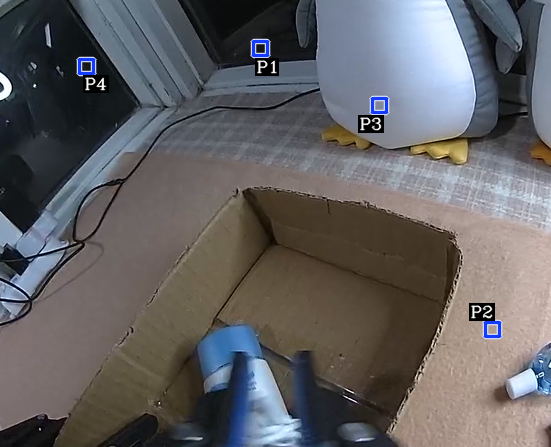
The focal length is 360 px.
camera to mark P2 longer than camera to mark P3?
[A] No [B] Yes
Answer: [A] No
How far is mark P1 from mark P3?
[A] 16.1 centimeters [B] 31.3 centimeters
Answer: [B] 31.3 centimeters
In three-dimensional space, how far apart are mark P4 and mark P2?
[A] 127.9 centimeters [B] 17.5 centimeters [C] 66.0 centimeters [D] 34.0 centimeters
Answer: [C] 66.0 centimeters
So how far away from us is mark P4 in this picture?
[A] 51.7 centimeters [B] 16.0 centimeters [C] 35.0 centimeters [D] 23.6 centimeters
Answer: [A] 51.7 centimeters
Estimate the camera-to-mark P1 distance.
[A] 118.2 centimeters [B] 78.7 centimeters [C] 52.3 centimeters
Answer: [C] 52.3 centimeters
